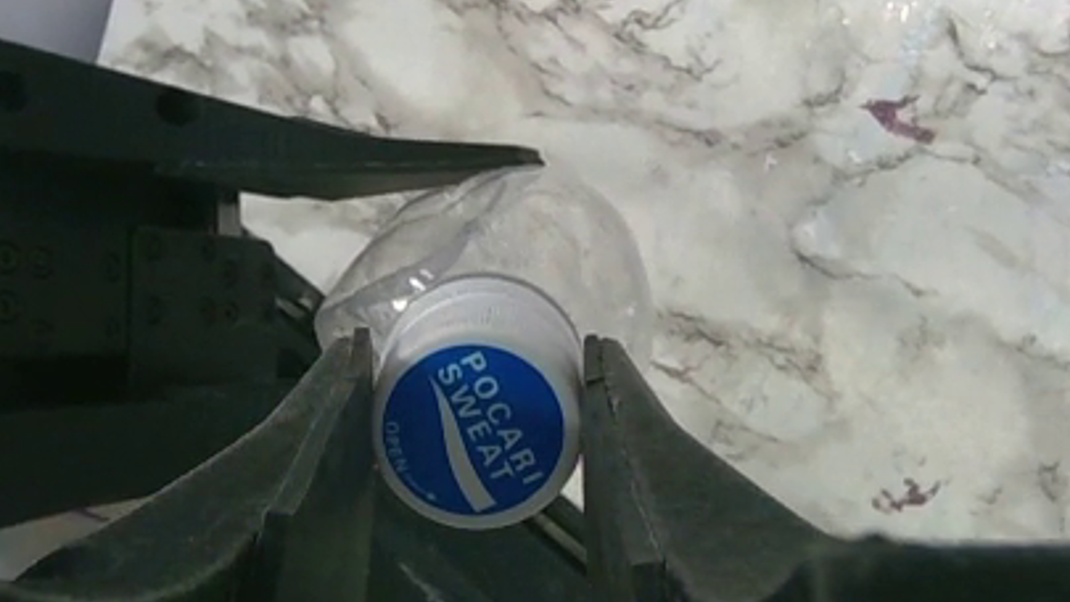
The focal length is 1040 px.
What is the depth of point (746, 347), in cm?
40.7
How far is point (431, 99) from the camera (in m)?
0.513
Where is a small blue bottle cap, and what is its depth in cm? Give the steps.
Position in the image: (479, 378)
Edge pixels: (478, 275), (478, 526)
Size in the image = 526 − 275 = 251 px
True size ≈ 3.4 cm
Distance from the camera = focal length × true size / size in the image = 1040 × 3.4 / 251 = 14.1 cm
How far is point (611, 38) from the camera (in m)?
0.446
